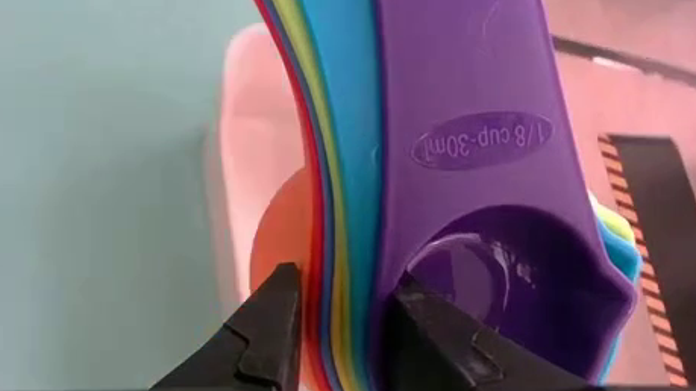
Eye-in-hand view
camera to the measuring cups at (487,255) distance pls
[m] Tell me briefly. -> Depth: 0.115m.
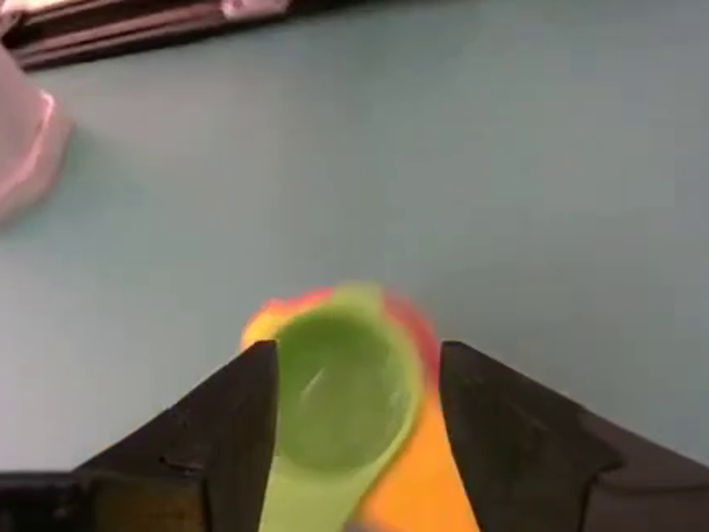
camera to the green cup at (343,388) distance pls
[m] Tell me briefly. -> Depth: 0.207m.
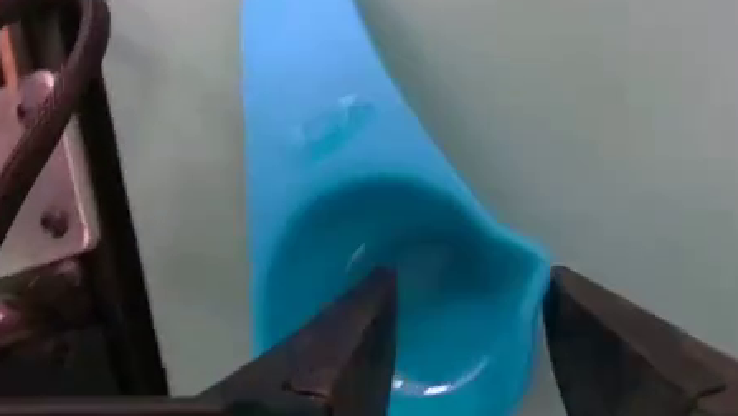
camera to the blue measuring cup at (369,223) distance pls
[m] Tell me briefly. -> Depth: 0.124m.
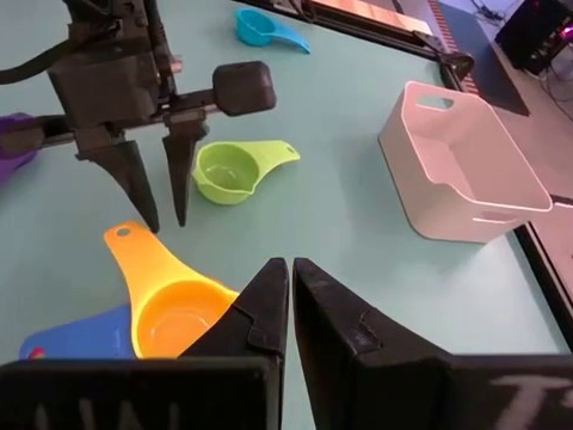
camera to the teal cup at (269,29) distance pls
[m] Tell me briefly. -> Depth: 0.594m.
